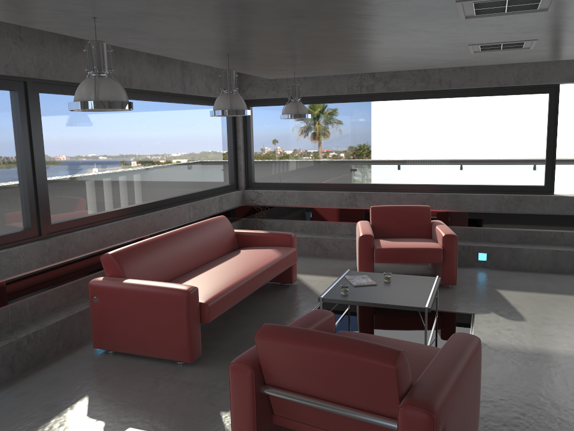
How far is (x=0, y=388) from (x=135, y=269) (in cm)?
142

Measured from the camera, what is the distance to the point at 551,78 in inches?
277

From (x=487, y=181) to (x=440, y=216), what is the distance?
826mm

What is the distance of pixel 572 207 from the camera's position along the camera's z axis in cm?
718

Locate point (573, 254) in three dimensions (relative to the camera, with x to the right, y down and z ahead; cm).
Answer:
(372, 51, 691)

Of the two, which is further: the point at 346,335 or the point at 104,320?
the point at 104,320

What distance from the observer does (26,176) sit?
4.85 m

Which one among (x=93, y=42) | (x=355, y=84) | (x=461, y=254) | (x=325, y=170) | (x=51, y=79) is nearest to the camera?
(x=93, y=42)

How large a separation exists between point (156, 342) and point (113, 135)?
2.68 m

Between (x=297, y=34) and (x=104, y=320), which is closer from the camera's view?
(x=297, y=34)

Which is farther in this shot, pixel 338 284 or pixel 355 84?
pixel 355 84

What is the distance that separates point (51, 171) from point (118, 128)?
1139 mm

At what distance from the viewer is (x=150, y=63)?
638cm

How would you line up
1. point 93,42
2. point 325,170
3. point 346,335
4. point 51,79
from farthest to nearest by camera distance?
point 325,170
point 51,79
point 346,335
point 93,42

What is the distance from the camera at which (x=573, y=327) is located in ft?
16.7

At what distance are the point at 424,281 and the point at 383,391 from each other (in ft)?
9.40

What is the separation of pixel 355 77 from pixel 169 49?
400 cm

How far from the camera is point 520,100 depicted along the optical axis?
7.37 m

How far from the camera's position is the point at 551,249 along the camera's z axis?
23.0ft

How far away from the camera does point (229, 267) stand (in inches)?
220

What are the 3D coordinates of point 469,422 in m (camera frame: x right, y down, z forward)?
(1.02, 1.16, 2.96)

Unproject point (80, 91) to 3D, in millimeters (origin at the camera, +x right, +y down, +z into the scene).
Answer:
(-1257, -752, 3213)

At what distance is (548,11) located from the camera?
3.40 m
